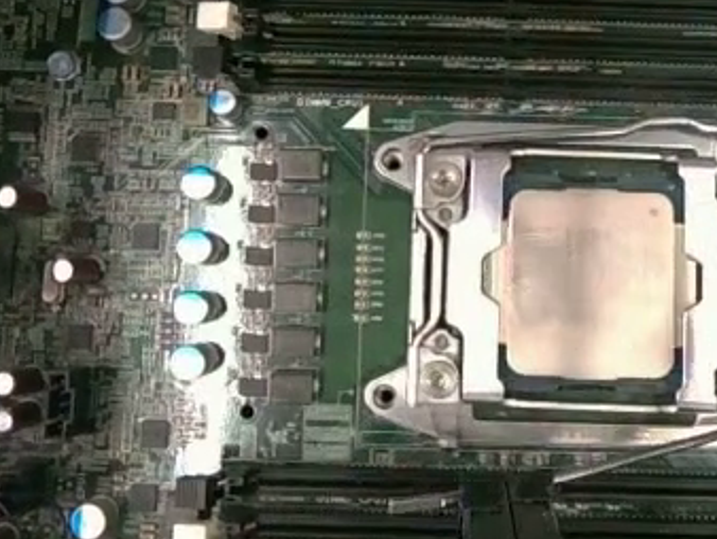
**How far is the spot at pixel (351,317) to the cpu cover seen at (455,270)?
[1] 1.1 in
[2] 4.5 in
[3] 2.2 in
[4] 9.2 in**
[1] 1.1 in

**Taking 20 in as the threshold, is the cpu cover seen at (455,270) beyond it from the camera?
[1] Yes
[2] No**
[2] No

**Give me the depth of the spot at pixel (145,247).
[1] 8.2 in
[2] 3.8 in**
[1] 8.2 in

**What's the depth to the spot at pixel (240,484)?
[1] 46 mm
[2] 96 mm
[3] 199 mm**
[3] 199 mm

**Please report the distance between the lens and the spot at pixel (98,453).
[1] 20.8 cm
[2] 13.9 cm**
[1] 20.8 cm

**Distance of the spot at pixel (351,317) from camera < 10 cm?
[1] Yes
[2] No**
[2] No

